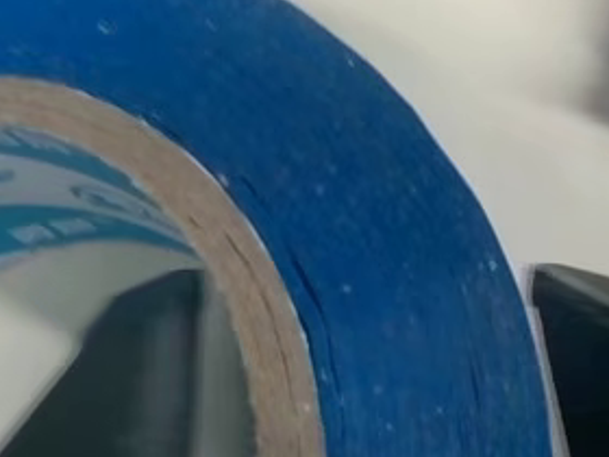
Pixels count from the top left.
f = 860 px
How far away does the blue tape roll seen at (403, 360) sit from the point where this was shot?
Roughly 7.9 centimetres from the viewpoint.

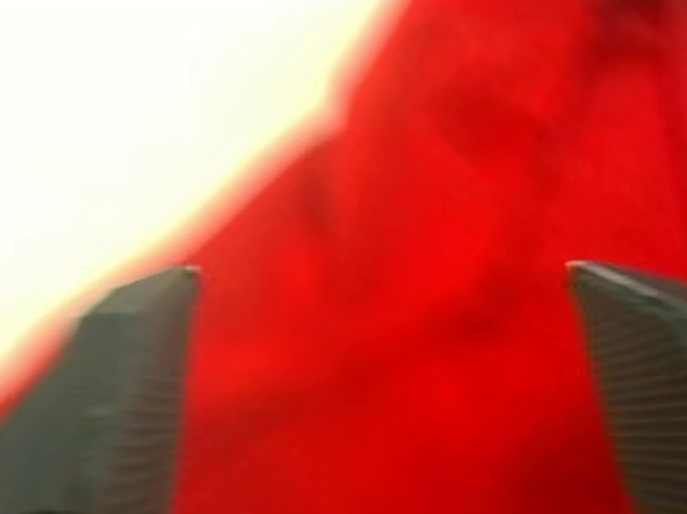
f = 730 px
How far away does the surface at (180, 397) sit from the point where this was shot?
Roughly 8.6 centimetres from the viewpoint.

